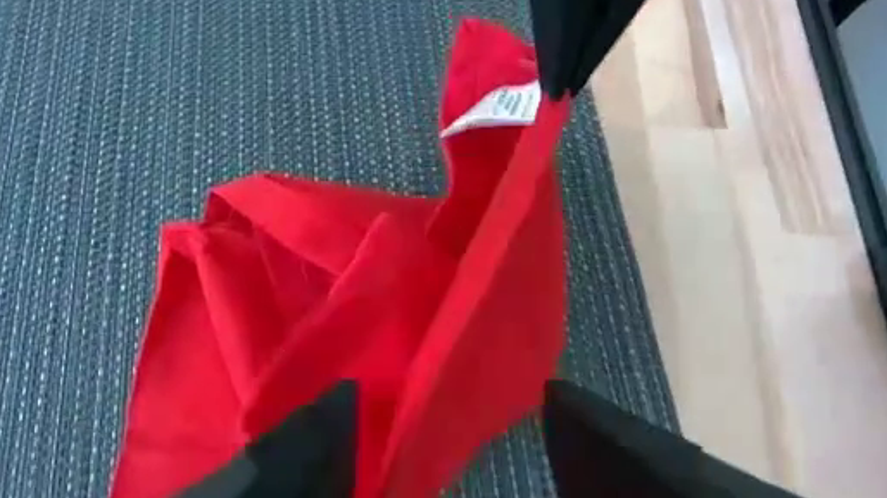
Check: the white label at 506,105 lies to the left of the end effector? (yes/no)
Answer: no
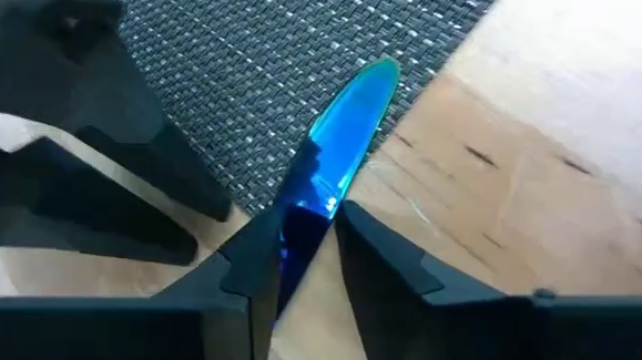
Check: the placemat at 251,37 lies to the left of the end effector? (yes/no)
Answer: yes
